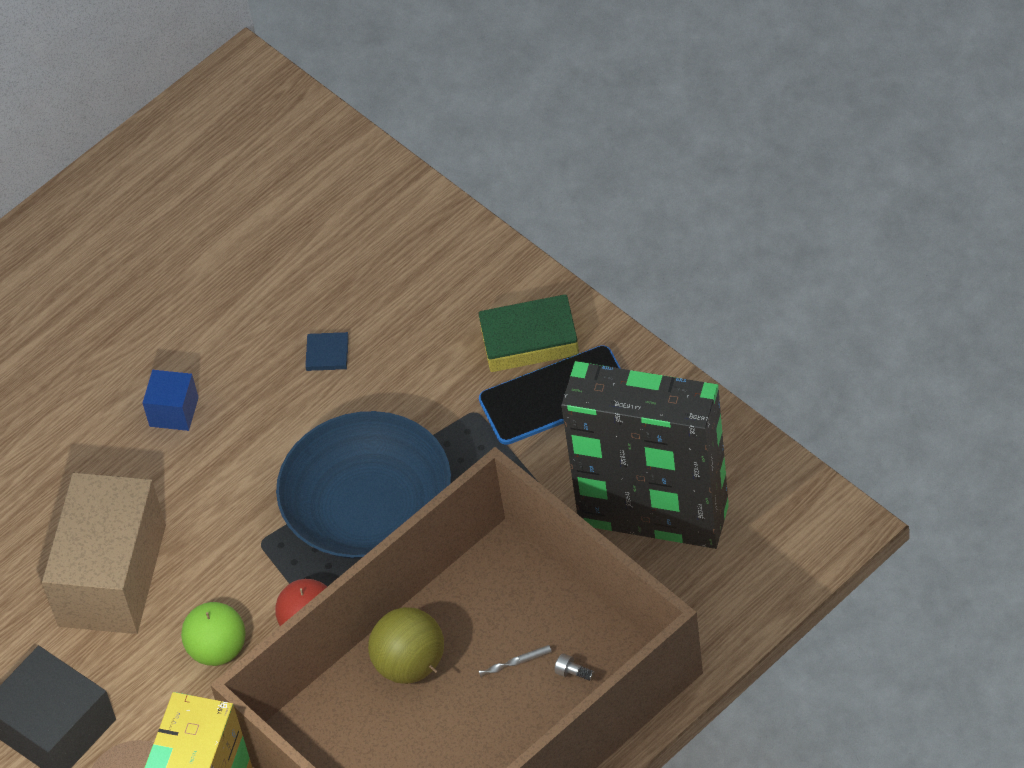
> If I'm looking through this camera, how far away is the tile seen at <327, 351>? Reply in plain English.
The image puts the tile seen at <327, 351> at a depth of 422 cm.
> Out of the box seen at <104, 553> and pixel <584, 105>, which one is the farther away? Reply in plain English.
Between the box seen at <104, 553> and pixel <584, 105>, the one lying at greater depth is pixel <584, 105>.
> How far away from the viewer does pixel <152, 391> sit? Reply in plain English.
The camera is separated from pixel <152, 391> by 416 cm.
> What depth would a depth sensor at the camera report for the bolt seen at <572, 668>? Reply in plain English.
The camera sees the bolt seen at <572, 668> at a depth of 393 cm.
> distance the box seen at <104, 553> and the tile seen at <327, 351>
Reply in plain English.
The box seen at <104, 553> and the tile seen at <327, 351> sit about 39 cm from each other.
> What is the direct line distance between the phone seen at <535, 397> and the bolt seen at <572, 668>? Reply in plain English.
The Euclidean distance from the phone seen at <535, 397> to the bolt seen at <572, 668> measures 36 cm.
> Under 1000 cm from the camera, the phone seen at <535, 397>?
yep
